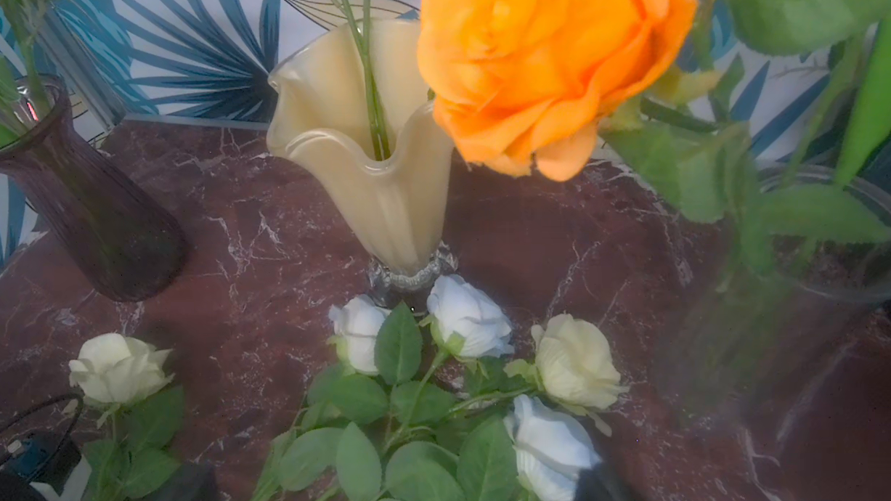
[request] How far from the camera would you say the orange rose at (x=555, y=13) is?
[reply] Roughly 10.5 centimeters.
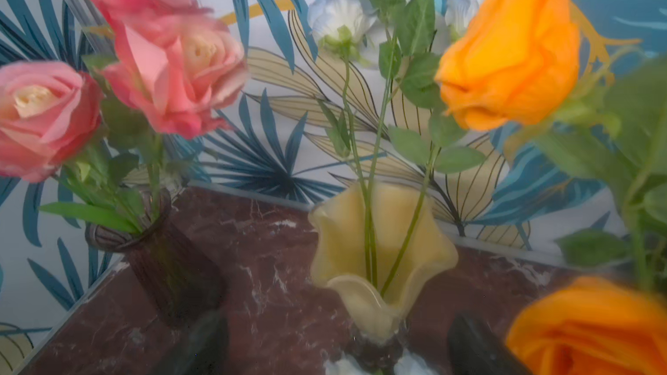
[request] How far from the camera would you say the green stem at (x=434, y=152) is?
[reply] Roughly 30.6 centimeters.
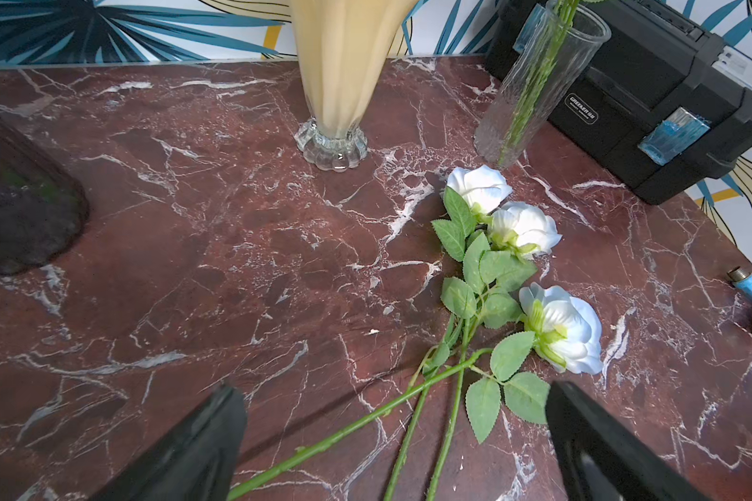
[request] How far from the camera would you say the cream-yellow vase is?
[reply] Roughly 23.9 centimeters.
